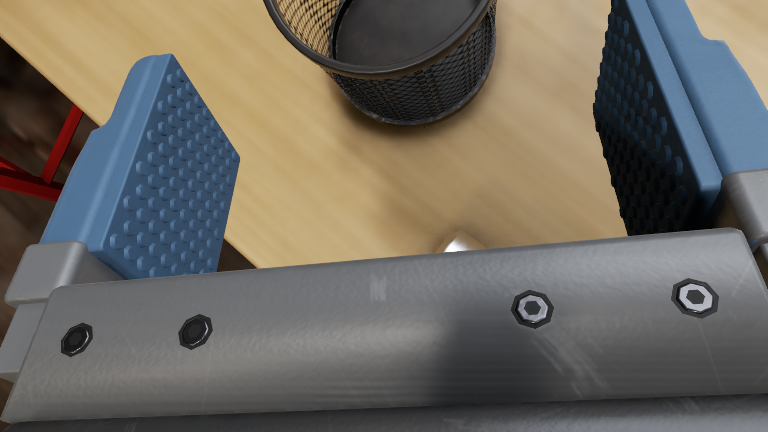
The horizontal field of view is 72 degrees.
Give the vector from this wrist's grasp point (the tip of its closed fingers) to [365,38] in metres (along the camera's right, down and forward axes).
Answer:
(-0.012, -0.058, 0.140)

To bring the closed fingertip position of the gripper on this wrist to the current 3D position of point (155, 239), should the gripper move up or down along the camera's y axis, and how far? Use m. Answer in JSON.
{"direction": "down", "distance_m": 0.037}

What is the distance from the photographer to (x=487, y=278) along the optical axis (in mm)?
66

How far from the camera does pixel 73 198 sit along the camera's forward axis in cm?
9.8

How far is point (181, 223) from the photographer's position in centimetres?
11.7

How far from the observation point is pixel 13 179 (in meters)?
0.912

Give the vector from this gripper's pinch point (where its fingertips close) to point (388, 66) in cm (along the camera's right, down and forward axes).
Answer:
(-0.1, -1.6, 4.1)

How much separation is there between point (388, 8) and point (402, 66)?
4.46 inches

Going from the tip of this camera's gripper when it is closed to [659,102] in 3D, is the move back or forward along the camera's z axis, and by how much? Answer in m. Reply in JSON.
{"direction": "back", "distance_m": 0.040}

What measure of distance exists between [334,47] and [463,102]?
72 millimetres

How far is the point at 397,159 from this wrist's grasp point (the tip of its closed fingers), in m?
0.140

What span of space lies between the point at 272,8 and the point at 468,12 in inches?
4.65

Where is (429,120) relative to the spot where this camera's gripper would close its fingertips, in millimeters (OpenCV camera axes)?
(19, -14, 127)

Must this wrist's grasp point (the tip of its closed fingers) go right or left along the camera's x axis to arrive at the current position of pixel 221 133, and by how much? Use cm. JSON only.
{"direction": "left", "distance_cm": 4.5}

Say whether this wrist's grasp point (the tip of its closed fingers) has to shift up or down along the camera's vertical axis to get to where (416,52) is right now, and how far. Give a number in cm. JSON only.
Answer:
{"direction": "up", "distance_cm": 4.9}

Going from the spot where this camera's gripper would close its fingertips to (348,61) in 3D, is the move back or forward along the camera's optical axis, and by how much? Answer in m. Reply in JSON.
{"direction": "forward", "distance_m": 0.142}

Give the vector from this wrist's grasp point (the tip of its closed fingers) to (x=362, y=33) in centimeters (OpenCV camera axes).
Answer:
(-1.3, -6.0, 14.0)

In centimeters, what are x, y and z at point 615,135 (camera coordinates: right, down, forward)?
(4.9, -1.7, 11.3)

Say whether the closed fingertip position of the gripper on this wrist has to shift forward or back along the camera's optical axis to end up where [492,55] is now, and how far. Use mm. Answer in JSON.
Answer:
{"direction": "forward", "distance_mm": 122}

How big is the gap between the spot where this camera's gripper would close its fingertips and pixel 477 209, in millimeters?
142
